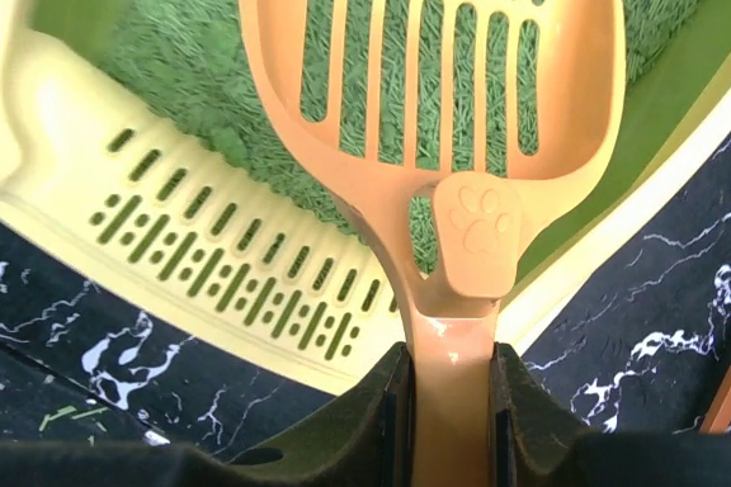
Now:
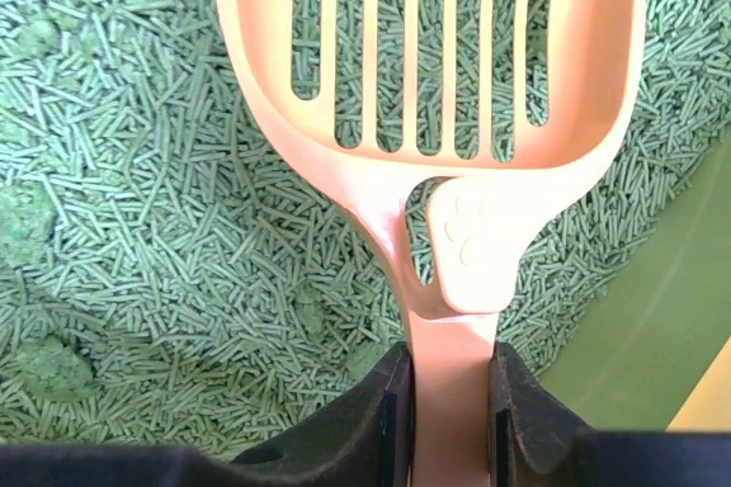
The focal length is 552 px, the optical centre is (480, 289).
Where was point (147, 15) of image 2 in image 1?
out of view
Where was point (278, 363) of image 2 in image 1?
hidden
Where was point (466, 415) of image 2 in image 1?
moved
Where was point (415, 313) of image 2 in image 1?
moved
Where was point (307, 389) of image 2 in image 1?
hidden
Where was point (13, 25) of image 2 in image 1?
out of view
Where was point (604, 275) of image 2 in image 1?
hidden
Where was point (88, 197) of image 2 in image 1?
hidden
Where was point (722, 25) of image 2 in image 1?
out of view
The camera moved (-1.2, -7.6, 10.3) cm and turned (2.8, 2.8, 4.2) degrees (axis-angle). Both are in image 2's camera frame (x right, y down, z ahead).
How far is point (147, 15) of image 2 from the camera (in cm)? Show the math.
Same point in image 1: out of view, so can't triangulate
Depth by eye ~ 15.7 cm
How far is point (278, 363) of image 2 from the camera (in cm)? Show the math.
Same point in image 1: hidden, so can't triangulate
Depth by eye ~ 20.5 cm
